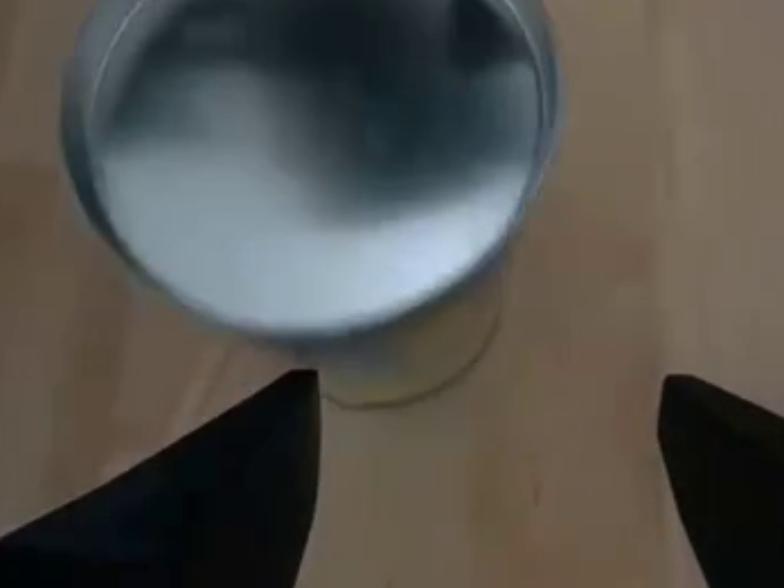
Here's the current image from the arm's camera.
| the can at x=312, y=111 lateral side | Left. |
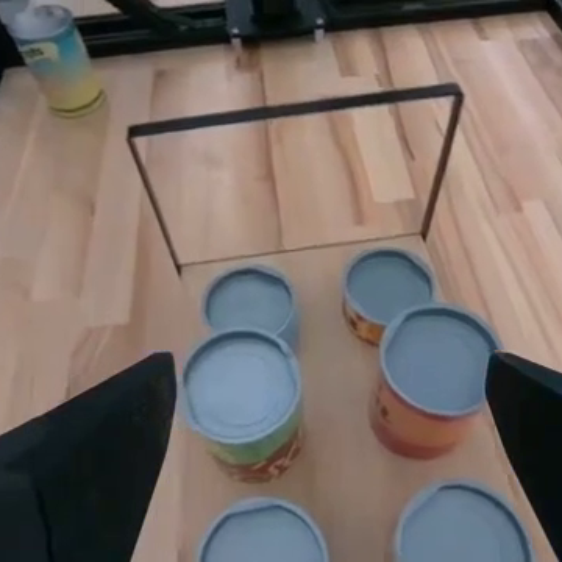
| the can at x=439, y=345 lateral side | Right. |
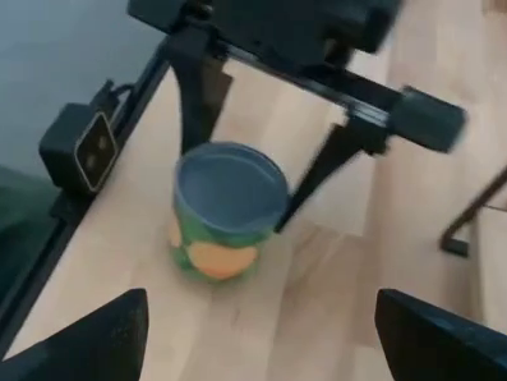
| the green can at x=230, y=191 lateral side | Left. |
